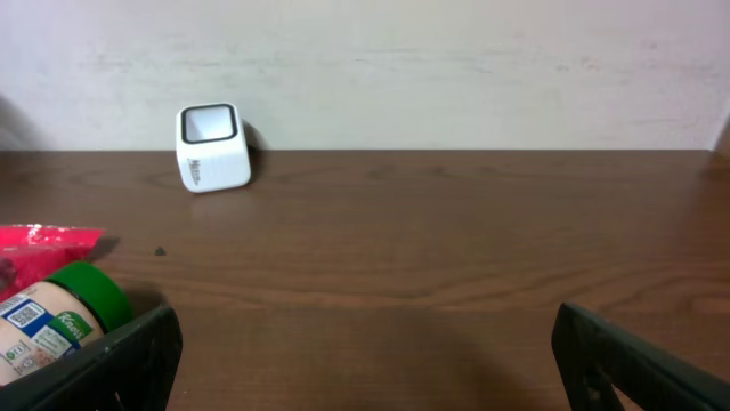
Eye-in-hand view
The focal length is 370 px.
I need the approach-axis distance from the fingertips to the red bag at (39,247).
About 21.9 cm.
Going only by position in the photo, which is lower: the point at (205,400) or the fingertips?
The point at (205,400).
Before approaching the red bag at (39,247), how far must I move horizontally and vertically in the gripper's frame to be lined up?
Left by 30.1 cm, down by 10.7 cm.
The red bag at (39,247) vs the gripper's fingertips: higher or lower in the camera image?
Higher.
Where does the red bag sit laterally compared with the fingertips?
Left by 30.1 cm.
